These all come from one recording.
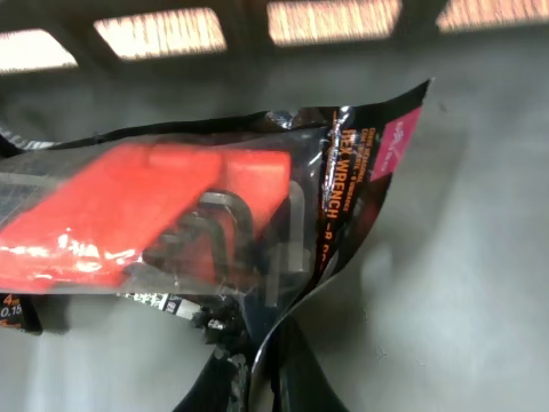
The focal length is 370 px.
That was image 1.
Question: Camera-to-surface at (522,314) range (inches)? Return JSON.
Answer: {"answer_in": 3.9}

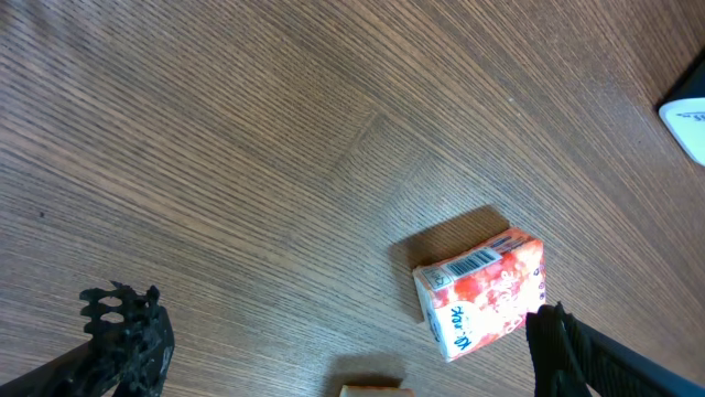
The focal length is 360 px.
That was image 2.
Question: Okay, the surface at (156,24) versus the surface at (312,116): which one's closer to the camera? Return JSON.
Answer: {"answer": "surface at (156,24)"}

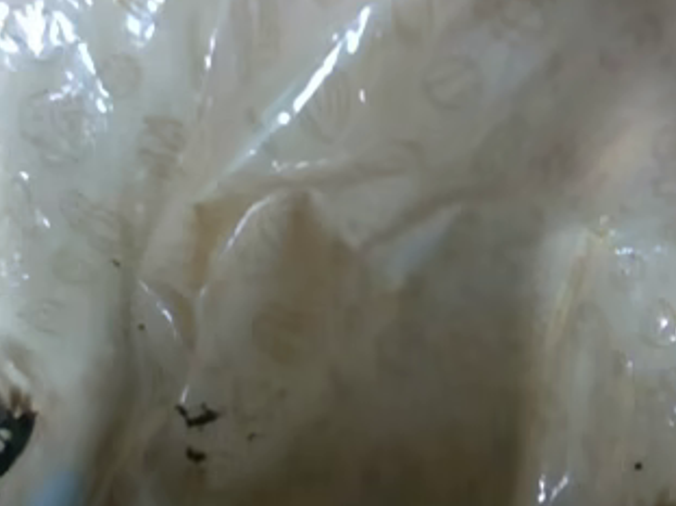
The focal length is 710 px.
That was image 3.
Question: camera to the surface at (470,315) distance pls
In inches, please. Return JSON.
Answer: {"answer_in": 3.6}

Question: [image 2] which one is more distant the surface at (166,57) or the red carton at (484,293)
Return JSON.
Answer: {"answer": "red carton at (484,293)"}

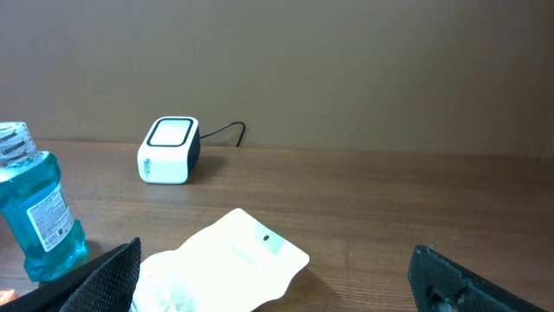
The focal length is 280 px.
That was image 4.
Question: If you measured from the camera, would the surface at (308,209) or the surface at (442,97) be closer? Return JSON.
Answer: {"answer": "surface at (308,209)"}

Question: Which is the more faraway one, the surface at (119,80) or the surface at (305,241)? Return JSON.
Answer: {"answer": "surface at (119,80)"}

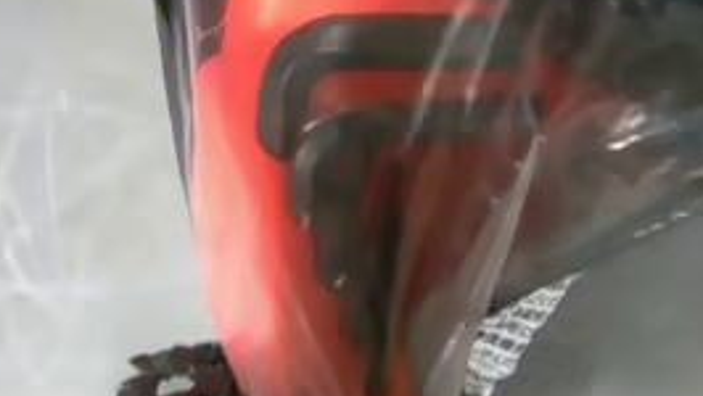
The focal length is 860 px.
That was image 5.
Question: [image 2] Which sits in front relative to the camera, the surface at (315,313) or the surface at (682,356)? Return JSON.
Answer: {"answer": "surface at (315,313)"}

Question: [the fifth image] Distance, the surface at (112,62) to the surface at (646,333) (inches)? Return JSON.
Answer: {"answer_in": 3.0}

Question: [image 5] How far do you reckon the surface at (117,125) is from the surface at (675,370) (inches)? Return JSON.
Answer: {"answer_in": 3.1}

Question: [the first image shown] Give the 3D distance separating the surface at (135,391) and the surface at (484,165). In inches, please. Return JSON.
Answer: {"answer_in": 4.5}

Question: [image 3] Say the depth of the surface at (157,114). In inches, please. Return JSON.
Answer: {"answer_in": 3.8}

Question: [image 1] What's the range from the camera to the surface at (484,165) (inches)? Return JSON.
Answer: {"answer_in": 4.0}

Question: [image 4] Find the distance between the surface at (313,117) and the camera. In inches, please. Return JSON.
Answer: {"answer_in": 23.9}

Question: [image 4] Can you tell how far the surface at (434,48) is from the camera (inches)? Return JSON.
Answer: {"answer_in": 20.6}

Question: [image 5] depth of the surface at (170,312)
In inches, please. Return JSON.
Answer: {"answer_in": 4.6}

